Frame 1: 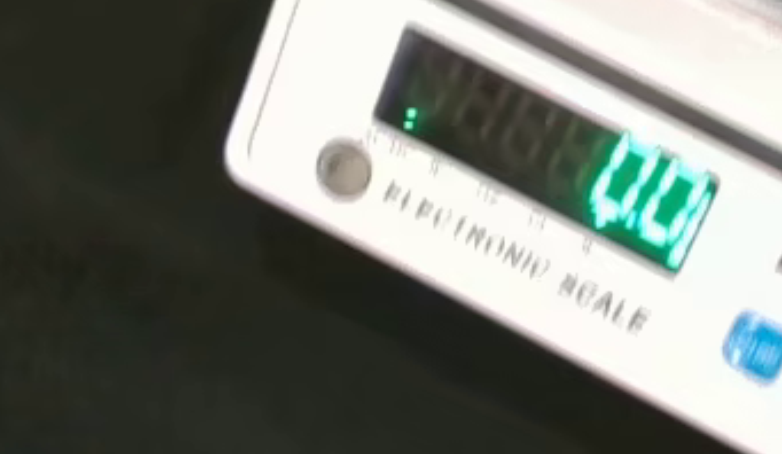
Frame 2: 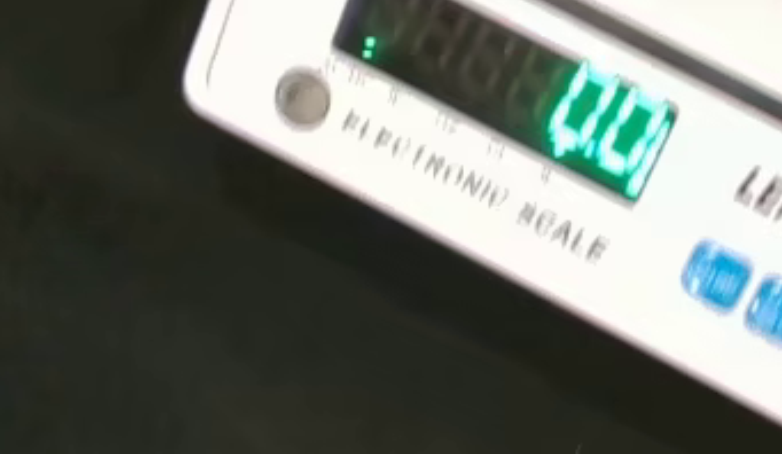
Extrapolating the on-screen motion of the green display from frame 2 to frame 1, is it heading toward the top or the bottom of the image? The bottom
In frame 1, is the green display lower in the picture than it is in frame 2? Yes
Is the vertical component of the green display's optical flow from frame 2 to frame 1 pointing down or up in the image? Down
